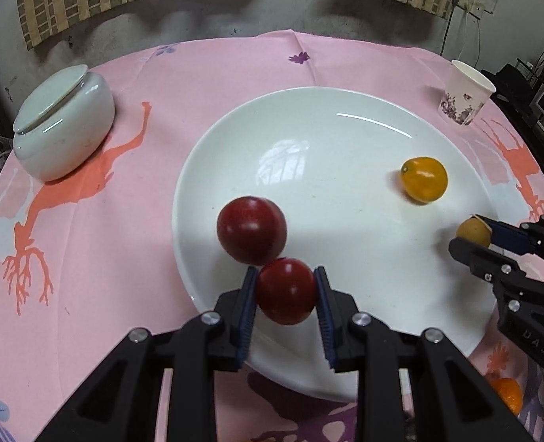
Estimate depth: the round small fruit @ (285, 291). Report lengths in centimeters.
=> 10.1
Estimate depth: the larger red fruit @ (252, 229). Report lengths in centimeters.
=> 12.6
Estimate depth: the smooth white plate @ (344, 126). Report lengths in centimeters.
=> 21.0
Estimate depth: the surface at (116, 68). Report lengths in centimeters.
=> 28.7
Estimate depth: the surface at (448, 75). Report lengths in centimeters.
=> 32.4
